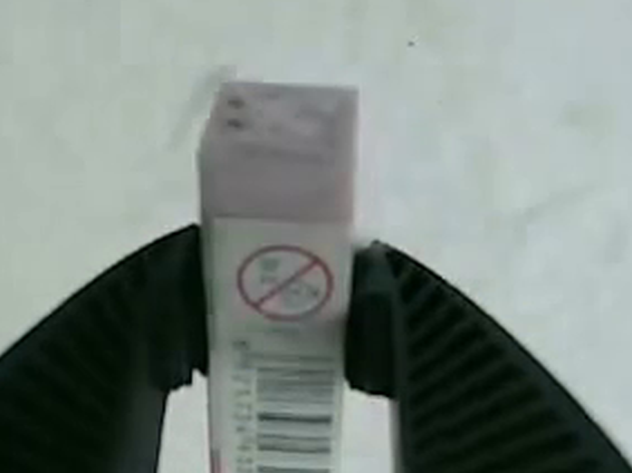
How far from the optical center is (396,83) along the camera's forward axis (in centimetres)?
24.4

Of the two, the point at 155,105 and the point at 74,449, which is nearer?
the point at 74,449

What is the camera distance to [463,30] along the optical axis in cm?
24.2

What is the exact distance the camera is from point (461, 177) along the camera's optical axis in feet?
0.828

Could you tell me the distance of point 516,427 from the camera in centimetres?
10.3

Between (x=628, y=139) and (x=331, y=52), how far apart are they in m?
0.080

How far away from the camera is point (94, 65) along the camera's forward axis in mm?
234

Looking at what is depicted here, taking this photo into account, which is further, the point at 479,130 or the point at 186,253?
the point at 479,130

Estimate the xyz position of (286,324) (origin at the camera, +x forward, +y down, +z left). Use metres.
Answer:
(0.131, 0.011, 0.004)

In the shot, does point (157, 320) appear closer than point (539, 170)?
Yes

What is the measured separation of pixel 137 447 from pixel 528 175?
0.170 meters

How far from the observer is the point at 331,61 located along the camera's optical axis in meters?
0.240

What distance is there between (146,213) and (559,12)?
113mm

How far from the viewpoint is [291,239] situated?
12.3 centimetres

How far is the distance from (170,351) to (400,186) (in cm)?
13.7

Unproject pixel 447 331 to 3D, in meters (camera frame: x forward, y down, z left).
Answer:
(0.121, 0.011, -0.016)

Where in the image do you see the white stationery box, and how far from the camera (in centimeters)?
[280,159], 11.8 centimeters

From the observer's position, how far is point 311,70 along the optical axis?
240 millimetres
